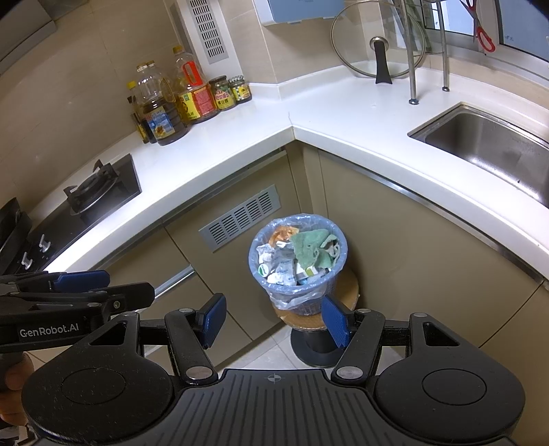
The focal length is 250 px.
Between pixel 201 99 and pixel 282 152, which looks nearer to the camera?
pixel 282 152

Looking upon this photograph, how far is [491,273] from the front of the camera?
12.09 inches

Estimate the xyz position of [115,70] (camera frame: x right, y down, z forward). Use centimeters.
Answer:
(-59.8, -63.2, 68.7)

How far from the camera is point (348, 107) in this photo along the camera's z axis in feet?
1.96

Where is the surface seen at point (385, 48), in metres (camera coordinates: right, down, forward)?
(0.374, -0.623, 0.620)

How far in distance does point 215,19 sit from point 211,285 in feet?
3.06

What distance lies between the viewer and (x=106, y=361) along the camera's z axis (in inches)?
2.12

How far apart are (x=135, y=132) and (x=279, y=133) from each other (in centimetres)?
66.6

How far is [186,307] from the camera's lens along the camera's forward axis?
708mm

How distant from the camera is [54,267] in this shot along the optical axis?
44.7 cm

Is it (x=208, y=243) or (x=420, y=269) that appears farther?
(x=208, y=243)

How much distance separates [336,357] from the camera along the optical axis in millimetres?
957

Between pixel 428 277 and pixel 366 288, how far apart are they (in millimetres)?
298

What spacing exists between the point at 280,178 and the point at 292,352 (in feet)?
2.49

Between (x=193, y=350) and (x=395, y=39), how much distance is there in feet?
3.75

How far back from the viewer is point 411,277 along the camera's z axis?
52.0cm

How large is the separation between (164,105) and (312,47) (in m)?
0.52

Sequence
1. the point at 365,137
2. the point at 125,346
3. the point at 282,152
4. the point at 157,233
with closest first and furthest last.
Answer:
the point at 125,346 → the point at 365,137 → the point at 157,233 → the point at 282,152

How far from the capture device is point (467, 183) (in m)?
0.30

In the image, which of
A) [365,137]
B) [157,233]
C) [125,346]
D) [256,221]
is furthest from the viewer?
[256,221]

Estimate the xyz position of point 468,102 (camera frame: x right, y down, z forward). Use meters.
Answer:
(0.594, -0.410, 0.530)

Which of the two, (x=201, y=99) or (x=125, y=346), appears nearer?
(x=125, y=346)

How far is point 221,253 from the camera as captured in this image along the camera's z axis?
68.4cm
